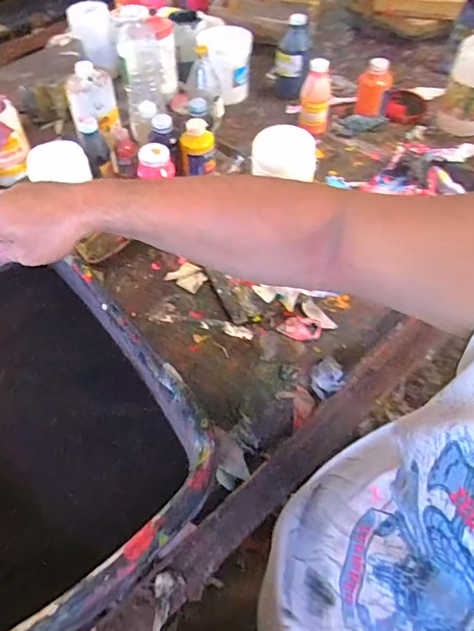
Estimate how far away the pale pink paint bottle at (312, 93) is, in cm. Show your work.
Opposite edges: (317, 58), (313, 136)
Physical size ≈ 15.6 cm
Size in the image = √((317 − 313)² + (136 − 58)²) = 78 px
Focal length ≈ 470 px
Distance from the camera = focal length × physical size ÷ size in the image = 470 × 15.6 ÷ 78 = 94.0 cm
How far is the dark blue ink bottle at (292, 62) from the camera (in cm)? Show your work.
Opposite edges: (301, 13), (284, 98)
Physical size ≈ 19.0 cm
Size in the image = √((301 − 284)² + (98 − 13)²) = 87 px
Distance from the camera = focal length × physical size ÷ size in the image = 470 × 19.0 ÷ 87 = 102.6 cm
